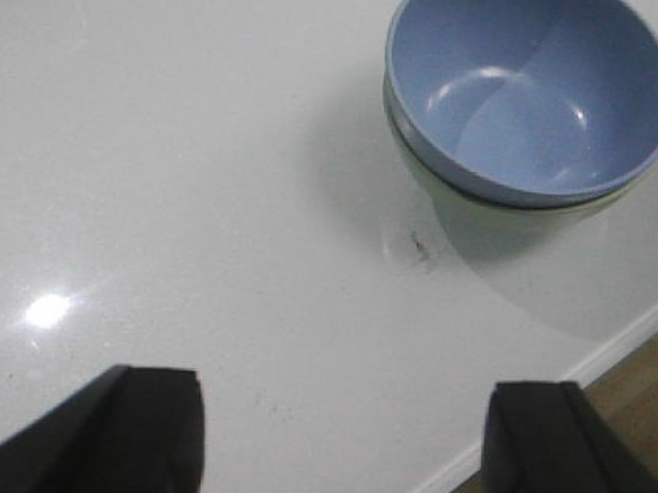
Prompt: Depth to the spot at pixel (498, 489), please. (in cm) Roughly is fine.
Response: 10 cm

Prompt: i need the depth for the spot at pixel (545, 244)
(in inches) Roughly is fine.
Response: 15 in

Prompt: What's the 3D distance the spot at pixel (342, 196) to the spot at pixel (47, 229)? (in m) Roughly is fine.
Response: 0.15 m

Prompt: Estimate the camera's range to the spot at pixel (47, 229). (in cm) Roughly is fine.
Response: 40 cm

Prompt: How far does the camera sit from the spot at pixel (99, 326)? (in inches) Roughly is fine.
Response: 15 in

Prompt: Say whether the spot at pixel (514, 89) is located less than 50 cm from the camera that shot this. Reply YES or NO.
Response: YES

